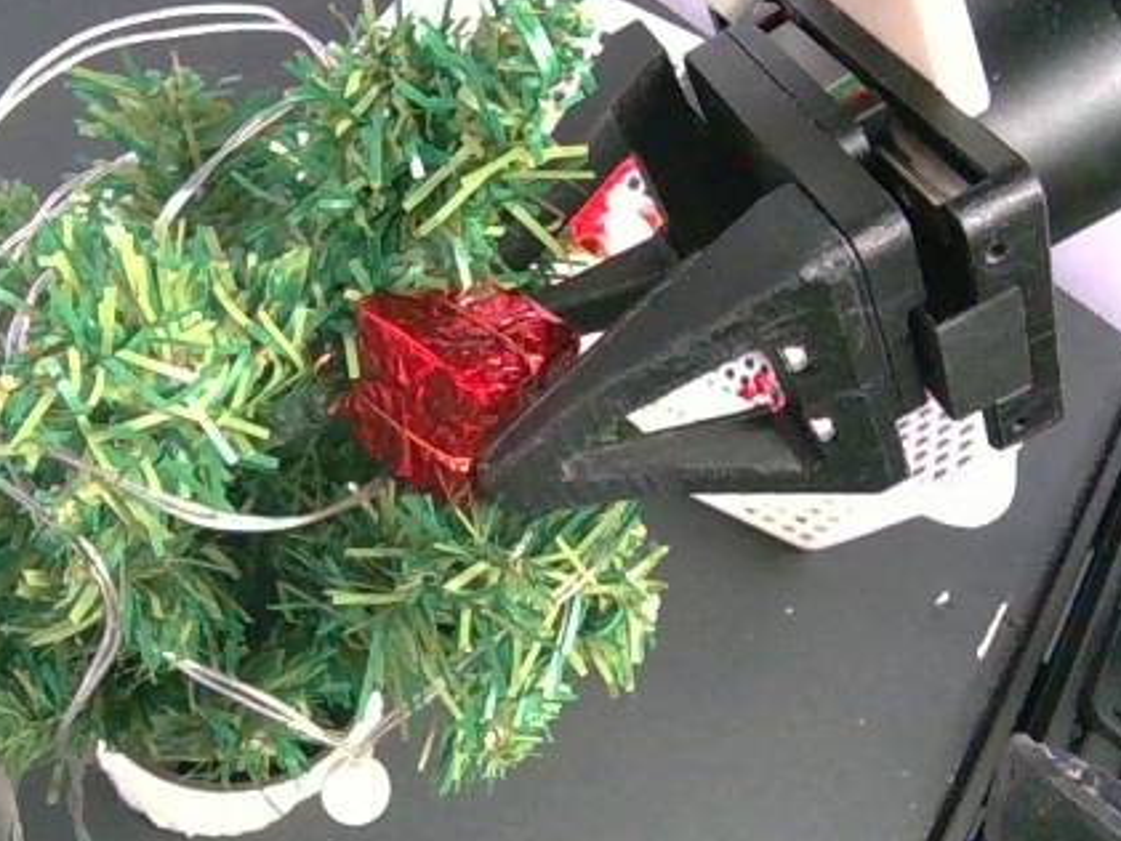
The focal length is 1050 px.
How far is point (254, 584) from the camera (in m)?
0.223
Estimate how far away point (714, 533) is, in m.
0.525
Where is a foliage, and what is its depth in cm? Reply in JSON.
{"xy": [139, 352], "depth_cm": 17.7}
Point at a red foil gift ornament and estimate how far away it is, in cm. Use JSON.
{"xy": [453, 360], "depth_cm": 18.9}
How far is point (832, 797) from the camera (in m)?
0.460
